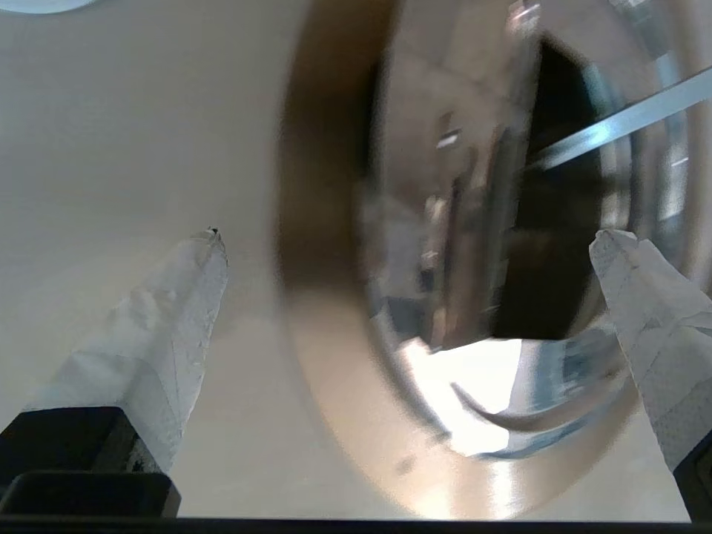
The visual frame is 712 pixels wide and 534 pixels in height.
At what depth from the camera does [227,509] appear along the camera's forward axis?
15.0 cm

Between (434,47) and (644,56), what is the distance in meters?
0.151

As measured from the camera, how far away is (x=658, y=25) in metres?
0.250

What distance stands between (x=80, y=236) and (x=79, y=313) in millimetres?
19

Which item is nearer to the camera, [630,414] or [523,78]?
[523,78]

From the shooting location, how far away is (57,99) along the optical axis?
11.8 cm

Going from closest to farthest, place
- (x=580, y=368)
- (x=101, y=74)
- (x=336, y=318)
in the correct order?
(x=101, y=74) → (x=336, y=318) → (x=580, y=368)

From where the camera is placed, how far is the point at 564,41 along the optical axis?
219 millimetres

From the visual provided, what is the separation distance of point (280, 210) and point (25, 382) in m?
0.081

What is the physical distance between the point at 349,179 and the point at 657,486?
337mm

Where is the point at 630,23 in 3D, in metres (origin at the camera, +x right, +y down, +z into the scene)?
(0.141, -0.125, 0.243)

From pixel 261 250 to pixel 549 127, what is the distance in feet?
0.505

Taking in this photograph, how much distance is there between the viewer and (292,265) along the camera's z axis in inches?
6.17

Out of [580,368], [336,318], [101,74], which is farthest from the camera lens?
[580,368]

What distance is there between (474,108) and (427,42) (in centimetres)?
3.2

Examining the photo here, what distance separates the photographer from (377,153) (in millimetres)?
170

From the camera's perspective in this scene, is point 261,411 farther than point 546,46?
No

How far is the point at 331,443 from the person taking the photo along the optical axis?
0.170 metres

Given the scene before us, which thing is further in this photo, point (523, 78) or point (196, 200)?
point (523, 78)

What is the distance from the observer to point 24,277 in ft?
0.381

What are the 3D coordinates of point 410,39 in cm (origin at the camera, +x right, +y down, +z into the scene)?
(1.9, -8.1, 17.1)

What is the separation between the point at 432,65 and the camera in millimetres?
177

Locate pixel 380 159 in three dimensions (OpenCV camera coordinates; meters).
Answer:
(0.009, -0.038, 0.171)
